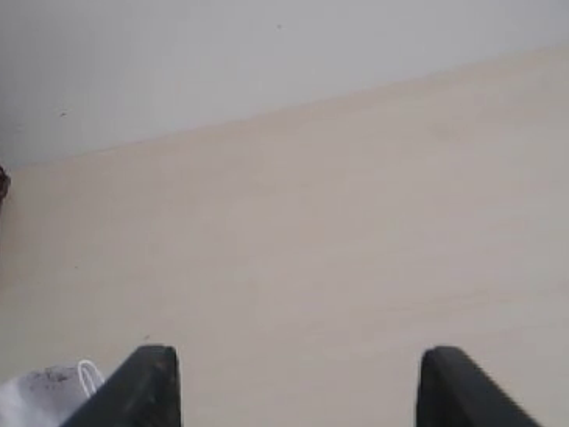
The depth of the bench at pixel <424, 203> is 53 centimetres.
The photo places point <362, 218> at a depth of 53 centimetres.
Comparing point <203, 52> with point <455, 387>, the object at greater depth is point <203, 52>.
Seen from the camera, point <169, 148> lies at a depth of 69 centimetres.
A string stretched from point <125, 328> to the bench at pixel <424, 203> would measure 22 centimetres.
The distance from the camera to point <125, 328> is 48 centimetres.
Straight-line distance, point <2, 220> to point <455, 387>: 59 centimetres.
